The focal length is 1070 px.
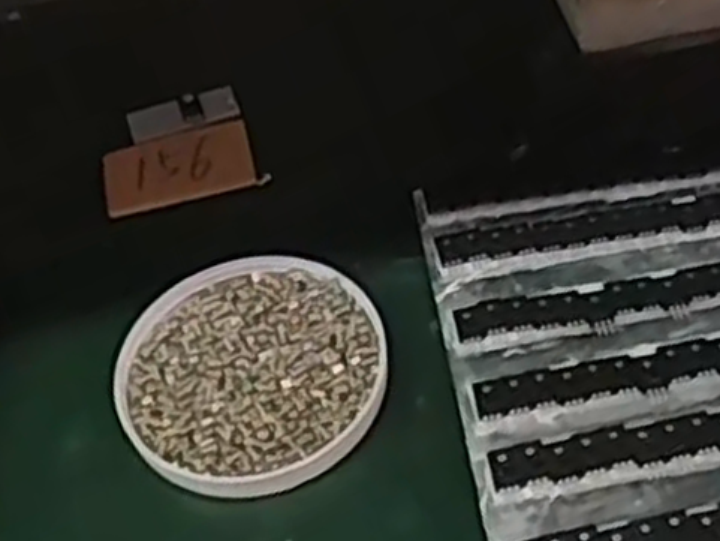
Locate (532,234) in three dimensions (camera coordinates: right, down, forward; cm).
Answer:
(7.1, -1.5, 43.5)

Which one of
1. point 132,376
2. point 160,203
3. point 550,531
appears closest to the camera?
point 550,531

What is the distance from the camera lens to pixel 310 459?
1.291 feet

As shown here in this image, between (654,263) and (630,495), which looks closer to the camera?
(630,495)

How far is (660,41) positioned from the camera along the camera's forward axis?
1.728 ft

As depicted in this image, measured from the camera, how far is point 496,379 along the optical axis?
398 millimetres

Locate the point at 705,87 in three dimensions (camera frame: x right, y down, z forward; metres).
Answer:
(0.169, -0.089, 0.502)

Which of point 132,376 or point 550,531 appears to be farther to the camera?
point 132,376

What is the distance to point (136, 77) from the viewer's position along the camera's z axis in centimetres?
54.7

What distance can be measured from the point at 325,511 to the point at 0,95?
0.281m

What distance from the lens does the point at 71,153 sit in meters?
0.515

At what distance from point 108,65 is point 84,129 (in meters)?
0.046

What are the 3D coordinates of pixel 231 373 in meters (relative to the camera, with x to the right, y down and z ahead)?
(-0.048, 0.039, 0.419)

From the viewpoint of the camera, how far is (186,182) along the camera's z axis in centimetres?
49.8

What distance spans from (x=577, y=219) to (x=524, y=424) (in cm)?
10.0

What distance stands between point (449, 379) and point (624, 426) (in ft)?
0.225

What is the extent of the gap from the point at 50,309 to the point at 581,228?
22.1 centimetres

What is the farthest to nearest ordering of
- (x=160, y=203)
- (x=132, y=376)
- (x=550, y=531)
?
(x=160, y=203) → (x=132, y=376) → (x=550, y=531)

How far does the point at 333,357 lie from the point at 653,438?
12.3cm

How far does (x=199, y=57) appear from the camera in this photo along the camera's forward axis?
1.815 ft

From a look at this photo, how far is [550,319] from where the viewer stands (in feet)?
1.352

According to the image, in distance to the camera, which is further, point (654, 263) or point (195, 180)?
point (195, 180)

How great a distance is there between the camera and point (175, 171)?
50.4 centimetres
